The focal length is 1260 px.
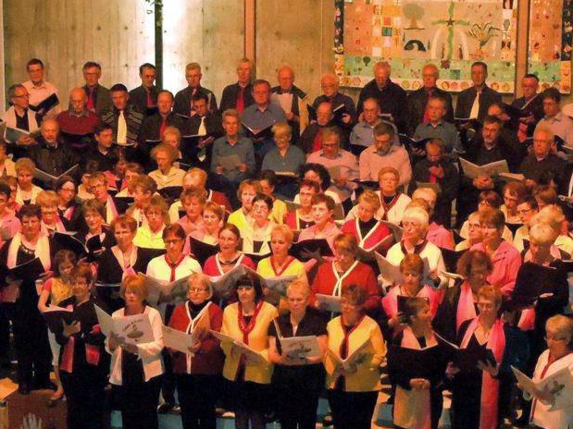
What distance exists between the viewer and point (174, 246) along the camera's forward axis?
7982 millimetres

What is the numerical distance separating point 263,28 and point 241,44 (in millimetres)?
330

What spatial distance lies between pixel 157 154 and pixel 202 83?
3.49m

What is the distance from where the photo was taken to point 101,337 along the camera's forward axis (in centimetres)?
777

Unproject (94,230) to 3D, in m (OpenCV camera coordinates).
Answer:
(-1.32, 0.11, 8.71)

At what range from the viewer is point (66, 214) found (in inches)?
368

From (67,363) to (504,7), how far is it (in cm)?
631

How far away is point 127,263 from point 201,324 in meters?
0.94

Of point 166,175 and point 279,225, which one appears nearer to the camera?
point 279,225

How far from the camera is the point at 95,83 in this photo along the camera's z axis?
38.0 ft

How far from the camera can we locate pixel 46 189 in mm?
10435

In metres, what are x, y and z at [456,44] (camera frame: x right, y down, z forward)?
(1.67, -1.66, 12.38)

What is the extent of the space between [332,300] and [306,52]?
581 cm

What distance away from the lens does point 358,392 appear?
24.4ft

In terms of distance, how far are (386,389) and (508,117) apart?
3.41 metres

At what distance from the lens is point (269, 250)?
8.40 meters

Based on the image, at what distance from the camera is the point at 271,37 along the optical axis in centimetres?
1299

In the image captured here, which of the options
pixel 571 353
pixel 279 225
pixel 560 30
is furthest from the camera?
pixel 560 30

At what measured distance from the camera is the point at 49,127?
10489 mm

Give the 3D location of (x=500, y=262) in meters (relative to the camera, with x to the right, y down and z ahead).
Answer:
(1.34, 0.30, 7.87)

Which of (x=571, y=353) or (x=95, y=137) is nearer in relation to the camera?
(x=571, y=353)

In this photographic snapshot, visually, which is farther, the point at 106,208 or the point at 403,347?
the point at 106,208

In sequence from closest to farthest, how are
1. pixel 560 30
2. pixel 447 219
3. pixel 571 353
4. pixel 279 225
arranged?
pixel 571 353 → pixel 279 225 → pixel 447 219 → pixel 560 30
